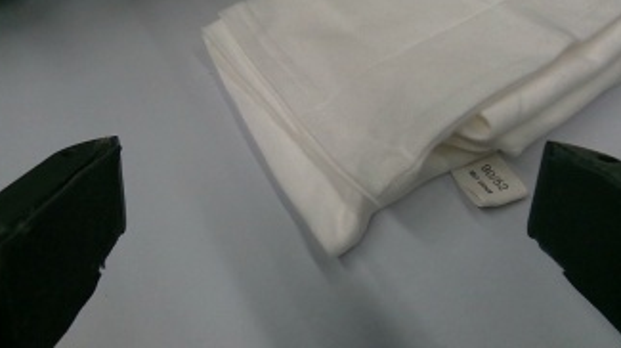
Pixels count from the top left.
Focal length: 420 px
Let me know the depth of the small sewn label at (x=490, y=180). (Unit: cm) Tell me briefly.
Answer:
The camera sees the small sewn label at (x=490, y=180) at a depth of 16.3cm.
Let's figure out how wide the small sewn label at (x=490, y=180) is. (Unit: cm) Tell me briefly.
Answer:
The small sewn label at (x=490, y=180) measures 2.1cm across.
